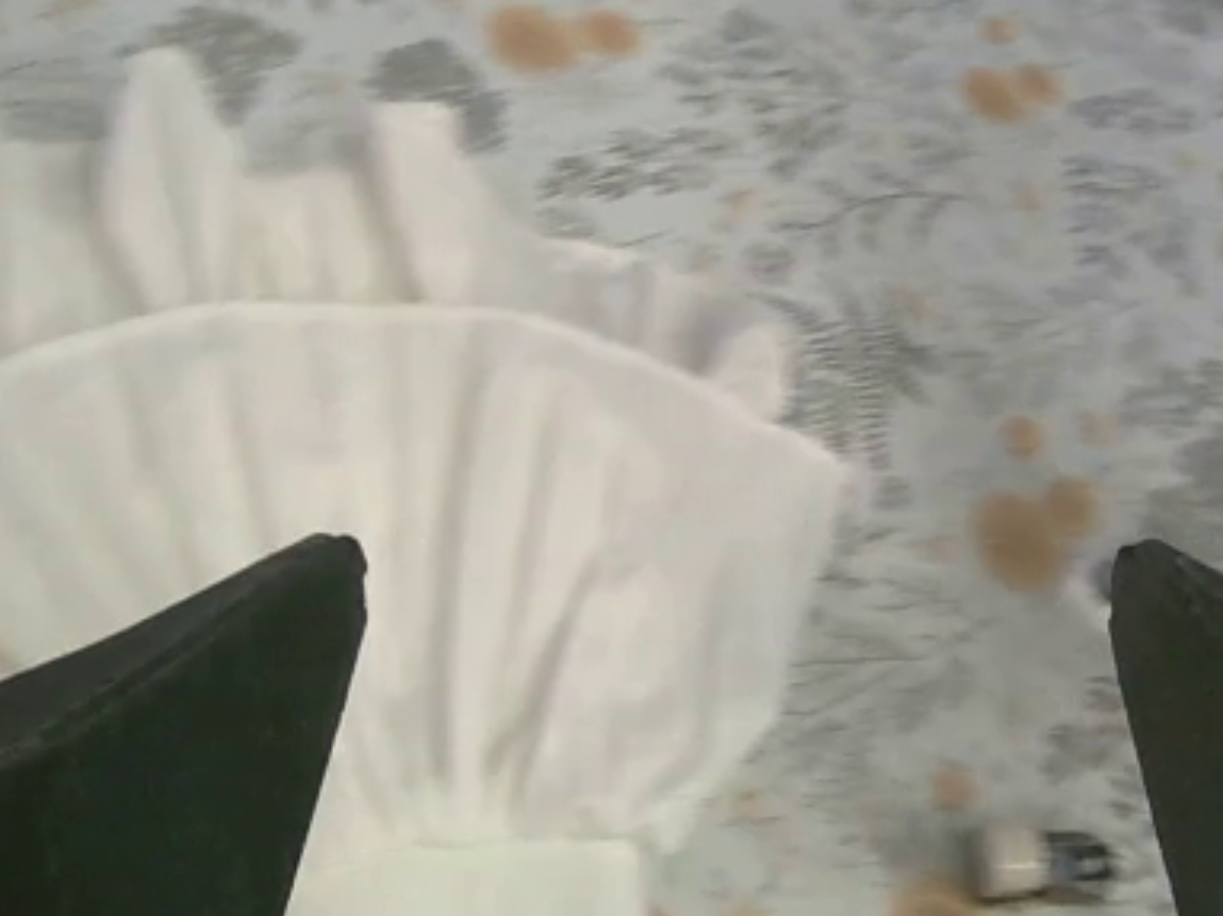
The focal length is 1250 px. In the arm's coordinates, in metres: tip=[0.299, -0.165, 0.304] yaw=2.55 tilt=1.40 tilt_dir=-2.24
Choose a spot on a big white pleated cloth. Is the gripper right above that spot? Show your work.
Big white pleated cloth: pixel (119, 397)
Going straight down, the gripper lands at: (365, 865)
Offset right in the picture: about -0.094 m
Offset up in the picture: about 0.129 m
Picture right, in the arm's axes = (cos(yaw), sin(yaw)) = (cos(2.55), sin(2.55)) = (-0.830, 0.558)
Picture up, in the arm's axes = (-sin(yaw), cos(yaw)) = (-0.558, -0.830)
Move = offset right * picture right + offset up * picture up = -0.094 * (-0.830, 0.558) + 0.129 * (-0.558, -0.830) = (0.006, -0.160) m
Target = tip + move = (0.299, -0.165) + (0.006, -0.160) = (0.305, -0.325) m
Distance to move = sqrt(0.006^2 + (-0.160)^2) = 0.160 m
Lined up (within 0.02 m)? 0.160 >= 0.02, so no
